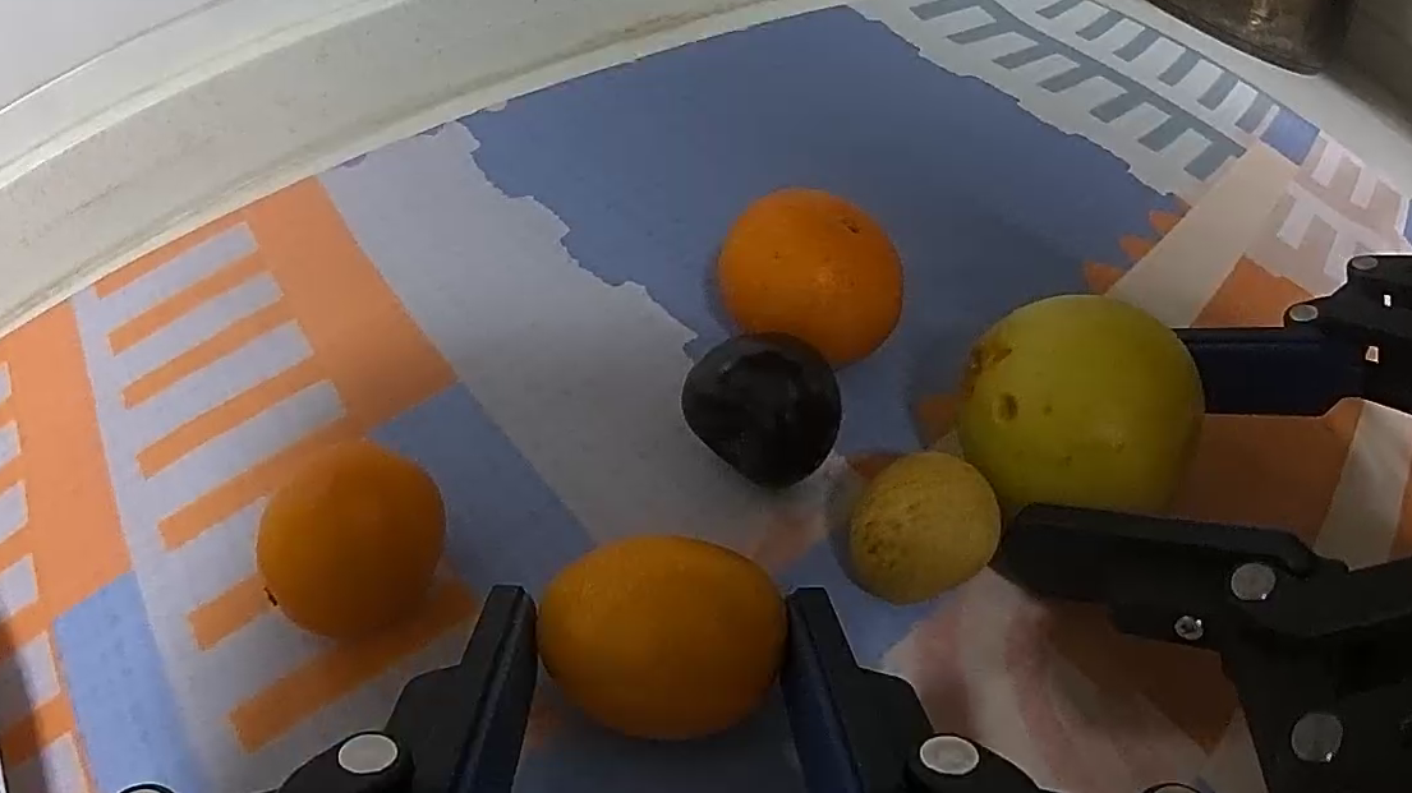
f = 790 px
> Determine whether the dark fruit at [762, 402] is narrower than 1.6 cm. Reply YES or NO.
NO.
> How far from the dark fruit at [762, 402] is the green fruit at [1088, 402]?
6 cm.
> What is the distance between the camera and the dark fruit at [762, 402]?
14 cm.
